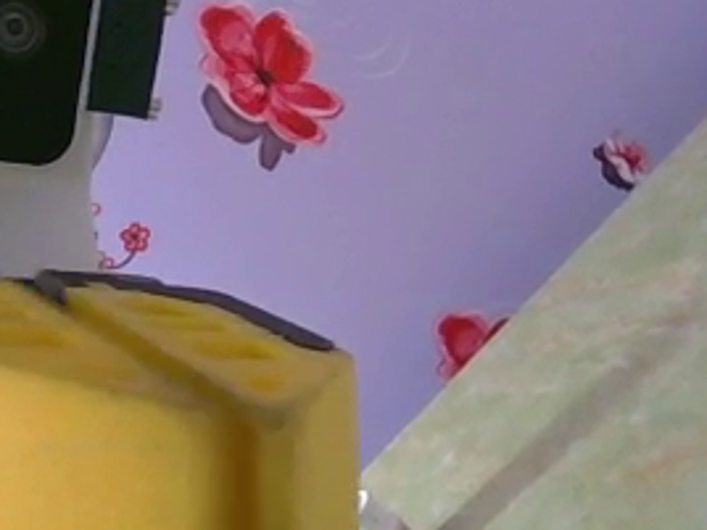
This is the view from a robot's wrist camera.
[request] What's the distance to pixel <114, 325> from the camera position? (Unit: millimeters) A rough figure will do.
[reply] 108mm
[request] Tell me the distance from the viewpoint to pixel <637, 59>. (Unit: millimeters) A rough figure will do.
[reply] 797mm
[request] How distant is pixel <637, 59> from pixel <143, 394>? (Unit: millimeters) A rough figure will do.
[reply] 766mm
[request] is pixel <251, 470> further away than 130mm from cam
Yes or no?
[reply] No
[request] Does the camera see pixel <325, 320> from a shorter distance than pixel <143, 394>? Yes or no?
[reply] No
